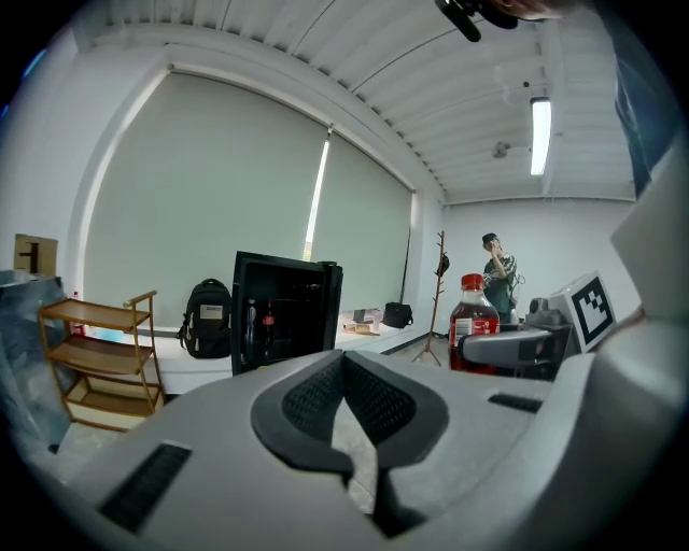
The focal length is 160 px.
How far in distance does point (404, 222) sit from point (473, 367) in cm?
267.2

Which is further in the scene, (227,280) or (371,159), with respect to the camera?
(371,159)

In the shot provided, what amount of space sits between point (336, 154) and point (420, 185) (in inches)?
68.69

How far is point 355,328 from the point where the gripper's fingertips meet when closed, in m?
1.722

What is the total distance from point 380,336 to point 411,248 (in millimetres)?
1578

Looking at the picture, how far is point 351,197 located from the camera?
1742mm

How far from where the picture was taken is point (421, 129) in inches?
62.88

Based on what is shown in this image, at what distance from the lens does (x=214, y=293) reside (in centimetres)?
85.6

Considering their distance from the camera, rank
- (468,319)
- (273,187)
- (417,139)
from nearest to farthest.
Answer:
(468,319)
(273,187)
(417,139)

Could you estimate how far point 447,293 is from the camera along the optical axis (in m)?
2.938

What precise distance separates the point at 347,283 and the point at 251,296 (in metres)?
1.149

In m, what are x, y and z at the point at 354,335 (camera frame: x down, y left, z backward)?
(0.646, -0.105, -1.621)

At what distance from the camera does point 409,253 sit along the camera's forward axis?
261.6cm

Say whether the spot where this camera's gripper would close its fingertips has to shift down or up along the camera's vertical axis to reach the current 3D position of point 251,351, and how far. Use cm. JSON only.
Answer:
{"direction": "down", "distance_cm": 34.3}

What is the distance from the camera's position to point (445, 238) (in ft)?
10.115

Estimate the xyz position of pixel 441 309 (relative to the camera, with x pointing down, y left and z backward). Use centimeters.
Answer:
(73.7, -197.4, -296.9)

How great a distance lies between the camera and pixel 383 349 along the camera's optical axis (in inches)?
75.25

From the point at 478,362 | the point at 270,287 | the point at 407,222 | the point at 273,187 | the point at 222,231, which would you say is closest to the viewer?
the point at 478,362

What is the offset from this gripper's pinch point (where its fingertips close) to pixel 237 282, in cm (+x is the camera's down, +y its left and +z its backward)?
(-2.2, 36.9, -37.9)

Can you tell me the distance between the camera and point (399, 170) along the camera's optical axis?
7.072 feet

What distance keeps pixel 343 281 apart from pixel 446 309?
243.5cm

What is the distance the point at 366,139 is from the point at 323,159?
69.6 cm

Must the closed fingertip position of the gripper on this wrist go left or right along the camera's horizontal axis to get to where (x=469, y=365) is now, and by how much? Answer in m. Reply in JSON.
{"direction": "right", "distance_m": 0.118}

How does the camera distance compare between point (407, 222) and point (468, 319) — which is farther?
point (407, 222)

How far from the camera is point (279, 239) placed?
1294 mm

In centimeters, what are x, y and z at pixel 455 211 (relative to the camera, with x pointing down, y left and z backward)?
(-132.6, -238.3, -295.9)

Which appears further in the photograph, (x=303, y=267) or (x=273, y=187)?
(x=273, y=187)
